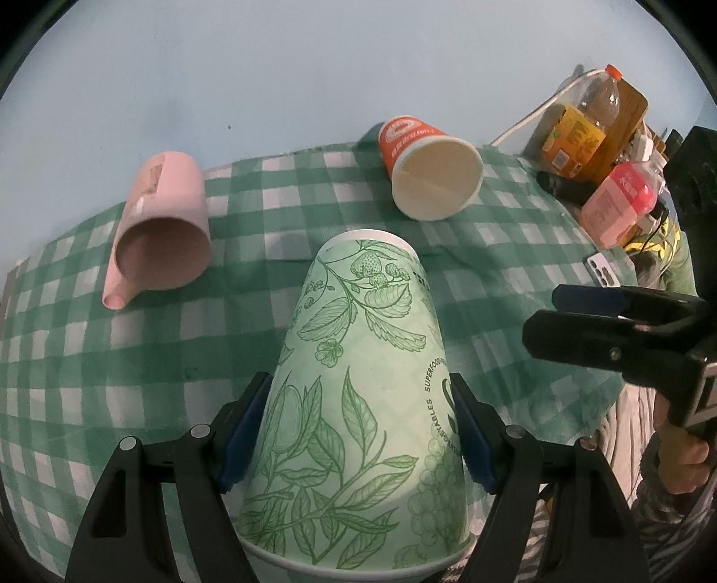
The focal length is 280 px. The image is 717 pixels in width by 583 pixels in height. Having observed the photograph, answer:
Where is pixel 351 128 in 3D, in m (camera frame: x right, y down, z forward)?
(-0.007, -0.203, 0.276)

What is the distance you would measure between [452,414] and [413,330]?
3.2cm

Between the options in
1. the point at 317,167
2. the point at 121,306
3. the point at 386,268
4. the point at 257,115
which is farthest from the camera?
the point at 317,167

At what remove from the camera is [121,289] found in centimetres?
15.3

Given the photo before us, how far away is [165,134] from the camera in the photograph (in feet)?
0.61

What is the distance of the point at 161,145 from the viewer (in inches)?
7.60

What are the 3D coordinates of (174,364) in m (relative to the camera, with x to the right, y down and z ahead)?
(-0.126, 0.043, 0.156)

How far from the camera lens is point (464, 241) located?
24.9 centimetres

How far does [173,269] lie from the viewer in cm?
18.2

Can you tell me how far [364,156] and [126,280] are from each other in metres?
0.28

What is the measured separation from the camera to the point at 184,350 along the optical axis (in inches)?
6.40

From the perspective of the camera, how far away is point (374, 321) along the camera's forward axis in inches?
3.53

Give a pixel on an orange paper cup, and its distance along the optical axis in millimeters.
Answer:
[429,171], 263 millimeters

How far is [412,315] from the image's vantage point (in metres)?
0.10

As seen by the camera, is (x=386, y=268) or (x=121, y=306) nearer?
(x=386, y=268)

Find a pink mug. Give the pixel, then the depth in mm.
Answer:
(162, 228), 186 mm

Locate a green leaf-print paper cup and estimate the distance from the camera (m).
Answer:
(358, 404), 0.070 m

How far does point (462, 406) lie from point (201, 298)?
0.18 meters

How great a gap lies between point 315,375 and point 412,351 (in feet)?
0.10

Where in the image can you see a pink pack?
(617,201)

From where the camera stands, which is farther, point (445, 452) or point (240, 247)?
point (240, 247)
